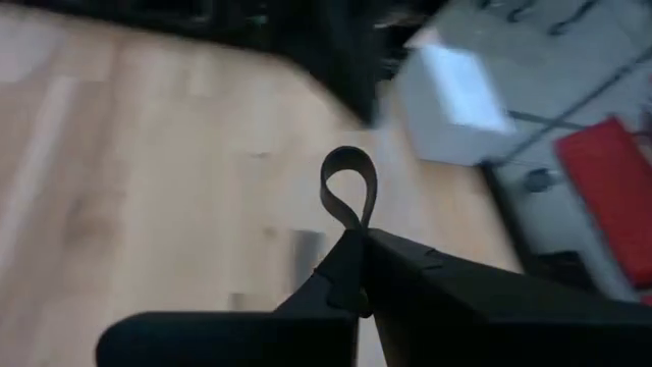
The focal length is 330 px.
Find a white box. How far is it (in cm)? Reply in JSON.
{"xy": [460, 127], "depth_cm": 41.3}
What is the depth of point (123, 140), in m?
0.330
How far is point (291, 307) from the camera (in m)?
0.062
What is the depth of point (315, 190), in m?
0.379
